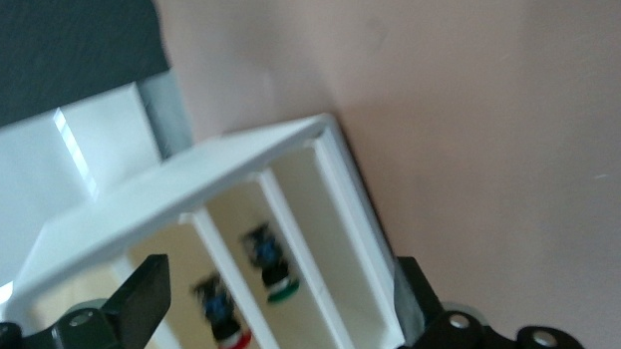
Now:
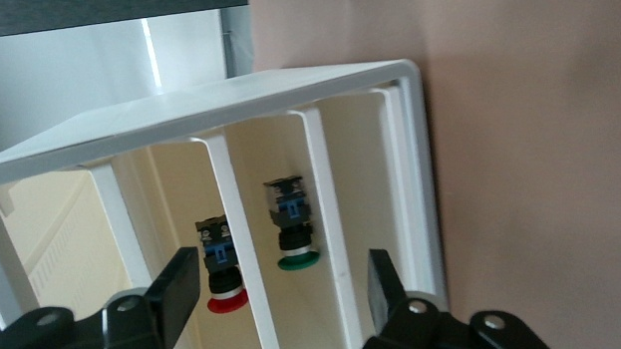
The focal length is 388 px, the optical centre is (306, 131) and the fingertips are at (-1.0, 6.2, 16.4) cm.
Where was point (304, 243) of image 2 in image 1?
[282, 277]
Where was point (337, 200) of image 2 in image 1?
[301, 234]
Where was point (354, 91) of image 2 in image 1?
[293, 146]
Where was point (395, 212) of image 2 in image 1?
[348, 232]
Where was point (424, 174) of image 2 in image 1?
[361, 197]
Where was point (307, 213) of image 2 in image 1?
[279, 252]
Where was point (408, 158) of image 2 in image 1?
[346, 187]
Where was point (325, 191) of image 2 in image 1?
[291, 229]
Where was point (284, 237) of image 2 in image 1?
[266, 277]
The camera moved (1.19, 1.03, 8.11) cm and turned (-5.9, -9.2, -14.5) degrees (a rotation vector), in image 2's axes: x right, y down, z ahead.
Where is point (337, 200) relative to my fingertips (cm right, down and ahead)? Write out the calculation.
Same point in image 1: (301, 234)
Lens distortion: small
With the camera's turn undone = (301, 234) rotated by (5.9, 9.2, 14.5) degrees = (342, 196)
Shift in x = 342 - 337 = 5 px, too small to triangulate
Estimated depth ~ 29.5 cm
Right of the camera = (x - centre x) * depth / focal length = (337 - 306) * 29.5 / 388 = 2.4 cm
Down from the camera = (y - centre y) * depth / focal length = (200 - 131) * 29.5 / 388 = 5.2 cm
Offset = (right, down, depth) - fingertips = (2.4, 5.2, 29.5) - (-1.0, 6.2, 16.4) = (3.4, -1.0, 13.1) cm
If I closed now, would that point be between the fingertips? no
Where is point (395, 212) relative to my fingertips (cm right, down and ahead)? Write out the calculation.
Same point in image 1: (348, 232)
Lens distortion: small
With the camera's turn undone = (348, 232) rotated by (5.9, 9.2, 14.5) degrees = (388, 208)
Shift in x = 388 - 395 = -7 px, too small to triangulate
Estimated depth ~ 33.4 cm
Right of the camera = (x - centre x) * depth / focal length = (395 - 306) * 33.4 / 388 = 7.7 cm
Down from the camera = (y - centre y) * depth / focal length = (212 - 131) * 33.4 / 388 = 7.0 cm
Offset = (right, down, depth) - fingertips = (7.7, 7.0, 33.4) - (-1.0, 6.2, 16.4) = (8.7, 0.8, 17.0) cm
If I closed now, would that point be between the fingertips? no
